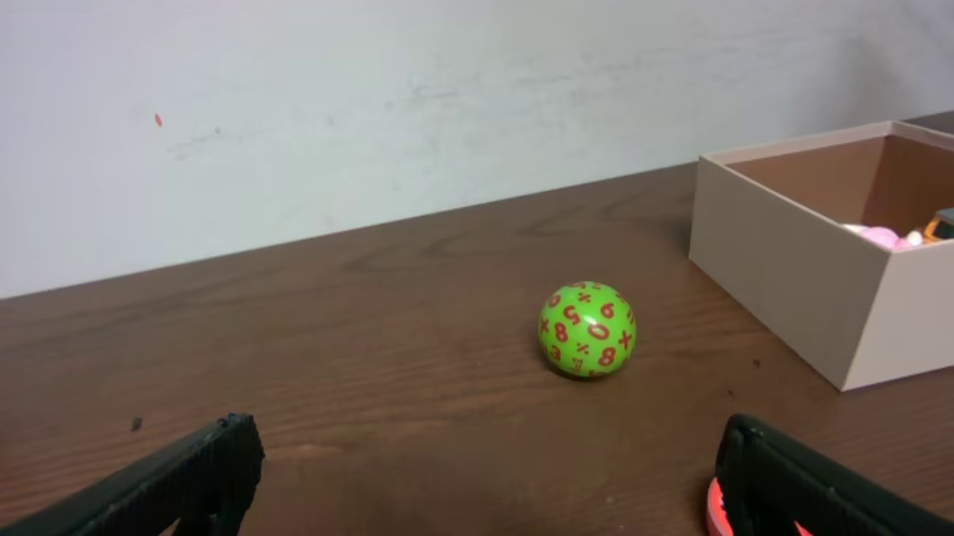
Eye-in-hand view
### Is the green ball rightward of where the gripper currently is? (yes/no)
Yes.

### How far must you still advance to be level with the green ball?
Roughly 19.3 cm.

